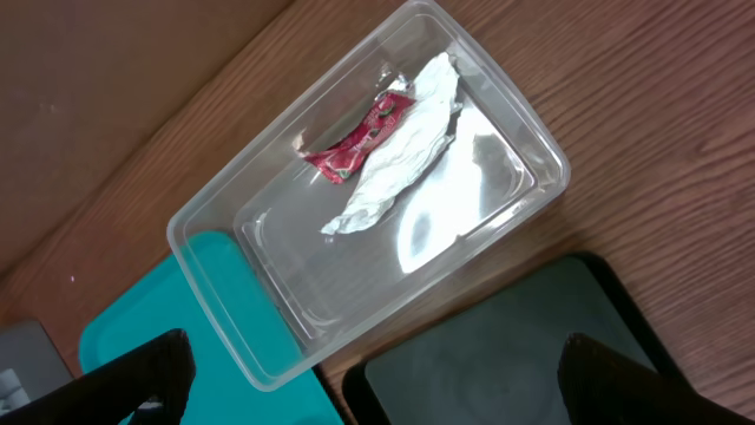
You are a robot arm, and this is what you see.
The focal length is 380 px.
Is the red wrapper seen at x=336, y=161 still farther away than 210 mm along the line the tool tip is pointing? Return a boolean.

true

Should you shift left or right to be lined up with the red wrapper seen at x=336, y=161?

left

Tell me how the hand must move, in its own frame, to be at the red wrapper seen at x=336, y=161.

39 mm left / 44 mm down / 302 mm forward

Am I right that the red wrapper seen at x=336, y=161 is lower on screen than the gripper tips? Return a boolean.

false

